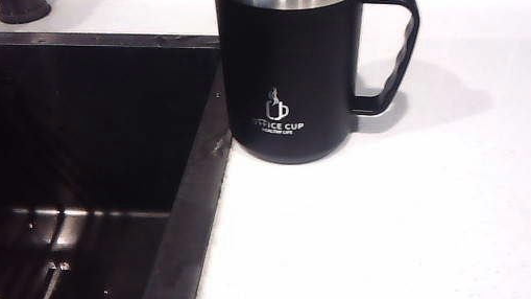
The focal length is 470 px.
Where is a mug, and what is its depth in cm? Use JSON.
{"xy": [290, 0], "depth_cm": 23.1}
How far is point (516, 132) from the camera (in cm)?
32.2
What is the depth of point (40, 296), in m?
0.47
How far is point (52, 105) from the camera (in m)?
0.46
